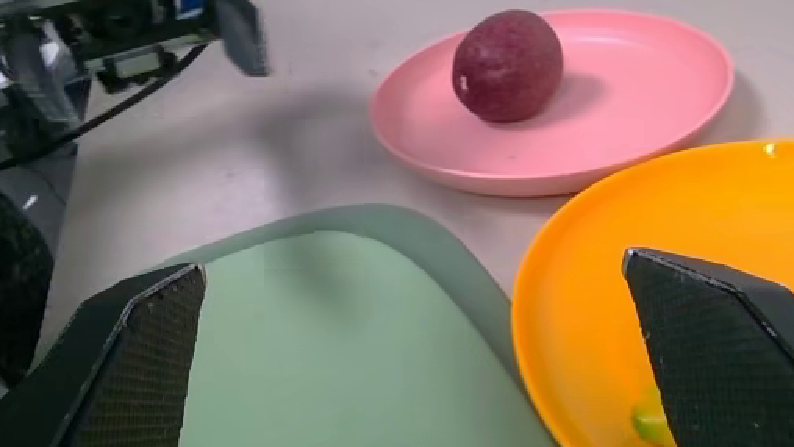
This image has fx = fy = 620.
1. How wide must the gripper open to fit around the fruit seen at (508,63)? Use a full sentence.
The width of the fruit seen at (508,63) is 0.058 meters.
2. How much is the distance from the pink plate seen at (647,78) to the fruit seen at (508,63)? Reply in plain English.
Straight-line distance, the pink plate seen at (647,78) to the fruit seen at (508,63): 0.089 meters.
